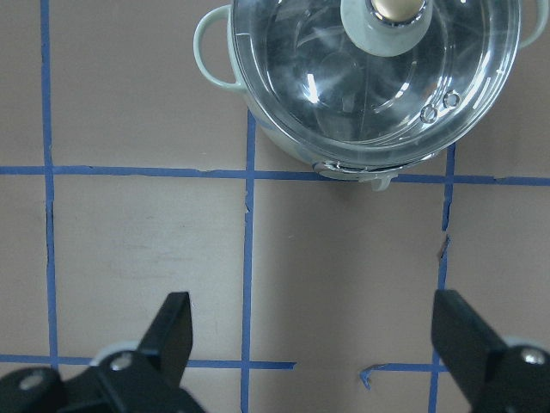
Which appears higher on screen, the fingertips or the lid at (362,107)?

The lid at (362,107).

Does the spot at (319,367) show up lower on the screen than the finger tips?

Yes.

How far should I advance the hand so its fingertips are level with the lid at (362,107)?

26.1 centimeters.

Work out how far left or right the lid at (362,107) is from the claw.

Right 6.2 centimeters.

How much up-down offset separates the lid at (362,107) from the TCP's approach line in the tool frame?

Up 8.3 centimeters.

